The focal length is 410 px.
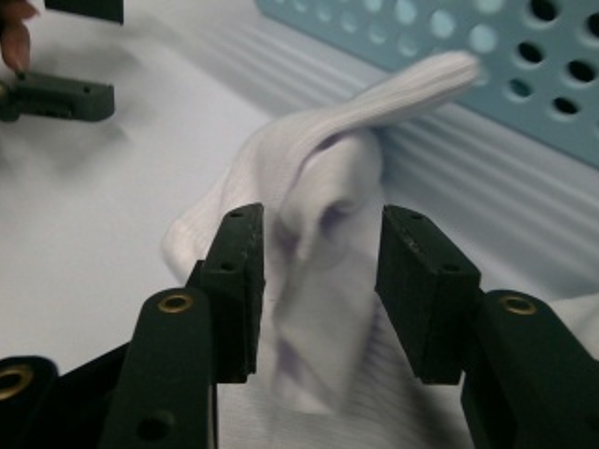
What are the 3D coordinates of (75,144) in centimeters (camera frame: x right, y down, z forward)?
(-12.4, -4.4, 21.8)

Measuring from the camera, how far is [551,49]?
0.117 metres

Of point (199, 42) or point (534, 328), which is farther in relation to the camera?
point (199, 42)

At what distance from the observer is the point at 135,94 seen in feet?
0.730

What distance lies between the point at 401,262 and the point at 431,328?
0.055ft

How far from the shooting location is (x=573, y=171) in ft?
0.477

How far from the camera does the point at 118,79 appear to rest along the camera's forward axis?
23.2 cm

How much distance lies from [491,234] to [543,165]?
0.033 m

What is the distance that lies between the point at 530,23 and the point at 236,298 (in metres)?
0.112

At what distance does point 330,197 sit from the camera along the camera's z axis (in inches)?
4.15

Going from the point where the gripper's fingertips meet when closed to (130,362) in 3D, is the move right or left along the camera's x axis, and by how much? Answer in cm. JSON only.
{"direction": "left", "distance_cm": 2.8}

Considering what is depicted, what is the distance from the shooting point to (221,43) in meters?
0.221

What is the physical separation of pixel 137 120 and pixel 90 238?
0.224 ft

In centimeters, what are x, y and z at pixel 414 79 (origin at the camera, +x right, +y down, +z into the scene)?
(2.6, -3.3, 9.4)

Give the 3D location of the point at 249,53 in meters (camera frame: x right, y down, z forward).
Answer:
(-0.026, -0.091, 0.212)

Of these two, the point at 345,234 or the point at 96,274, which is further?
the point at 96,274

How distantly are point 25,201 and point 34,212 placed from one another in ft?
0.039

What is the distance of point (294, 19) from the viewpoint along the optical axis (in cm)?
20.3

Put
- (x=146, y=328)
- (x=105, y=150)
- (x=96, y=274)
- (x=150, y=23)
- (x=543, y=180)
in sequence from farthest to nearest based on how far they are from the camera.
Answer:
(x=150, y=23), (x=105, y=150), (x=96, y=274), (x=543, y=180), (x=146, y=328)

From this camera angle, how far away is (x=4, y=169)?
0.225m

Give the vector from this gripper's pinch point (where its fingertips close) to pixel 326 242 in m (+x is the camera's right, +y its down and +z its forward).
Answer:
(0.003, 0.001, 0.006)

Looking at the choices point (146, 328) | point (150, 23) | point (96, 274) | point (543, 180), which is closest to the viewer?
point (146, 328)

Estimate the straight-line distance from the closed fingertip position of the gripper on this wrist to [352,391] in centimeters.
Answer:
4.4

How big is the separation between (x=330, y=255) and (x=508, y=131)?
9.3cm

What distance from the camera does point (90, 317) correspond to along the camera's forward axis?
170 millimetres

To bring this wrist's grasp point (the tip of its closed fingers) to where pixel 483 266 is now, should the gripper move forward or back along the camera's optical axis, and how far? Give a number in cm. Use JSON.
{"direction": "forward", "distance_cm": 2.9}

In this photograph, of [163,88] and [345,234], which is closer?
[345,234]
